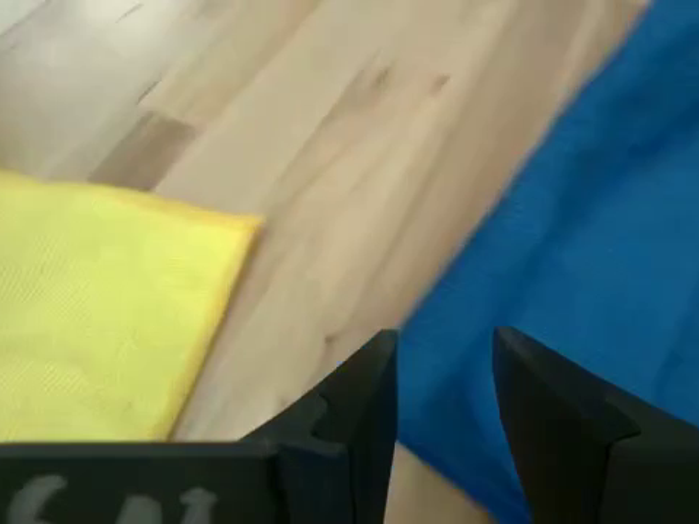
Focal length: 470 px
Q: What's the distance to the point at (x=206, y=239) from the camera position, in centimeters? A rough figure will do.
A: 18 centimeters.
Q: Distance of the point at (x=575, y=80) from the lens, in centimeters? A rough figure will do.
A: 22 centimeters.
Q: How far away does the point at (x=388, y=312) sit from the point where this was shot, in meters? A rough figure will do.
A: 0.17 meters.
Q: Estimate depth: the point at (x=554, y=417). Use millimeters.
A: 69 millimeters.
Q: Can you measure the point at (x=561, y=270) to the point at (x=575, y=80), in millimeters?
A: 110 millimeters.
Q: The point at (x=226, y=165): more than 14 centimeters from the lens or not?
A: Yes.
